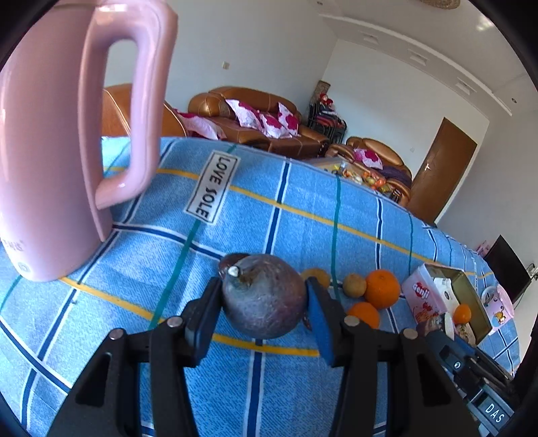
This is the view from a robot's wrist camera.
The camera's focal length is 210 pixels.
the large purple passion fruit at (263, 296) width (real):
4.3 centimeters
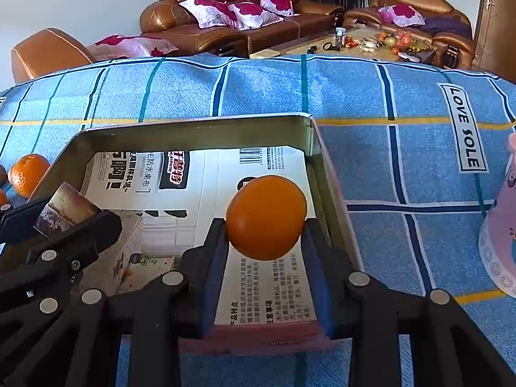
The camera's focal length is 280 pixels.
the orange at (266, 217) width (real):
3.3 centimeters
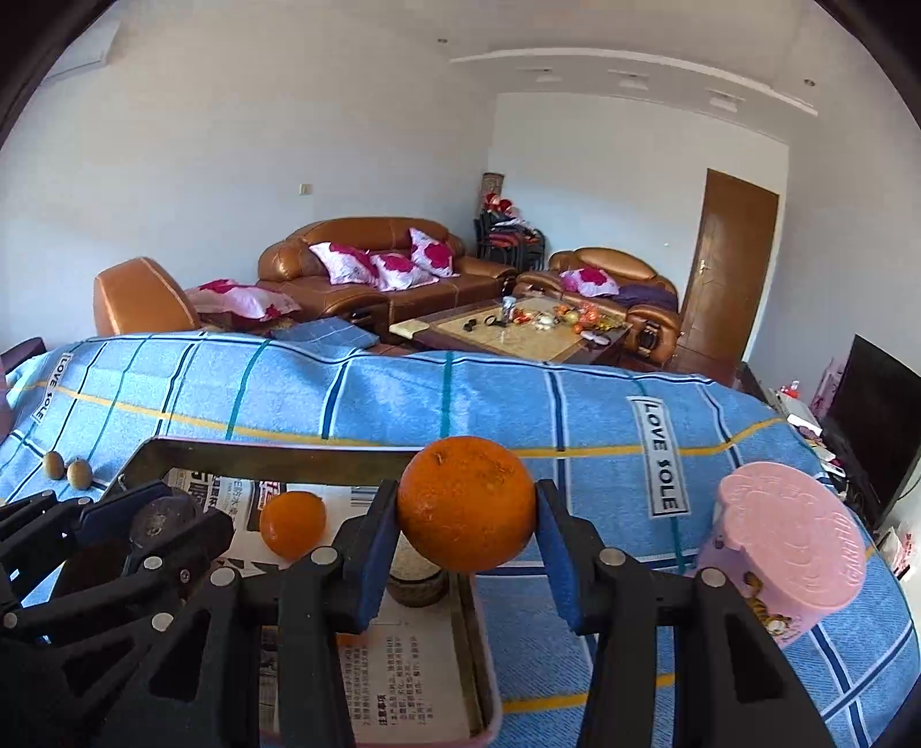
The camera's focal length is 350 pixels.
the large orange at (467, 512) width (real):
4.3 centimeters
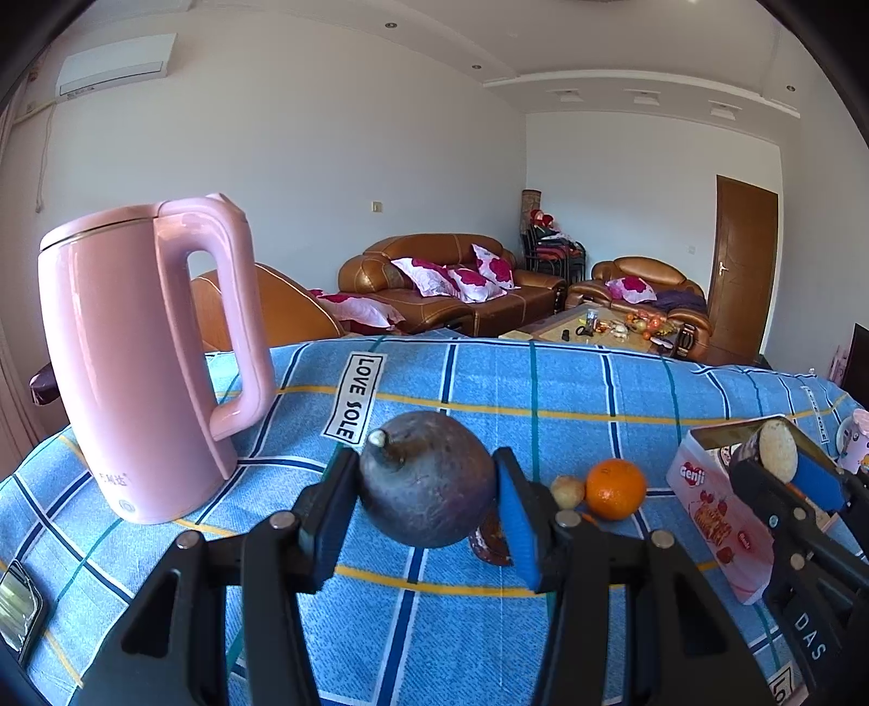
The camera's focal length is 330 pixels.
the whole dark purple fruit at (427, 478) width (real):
4.5 centimeters
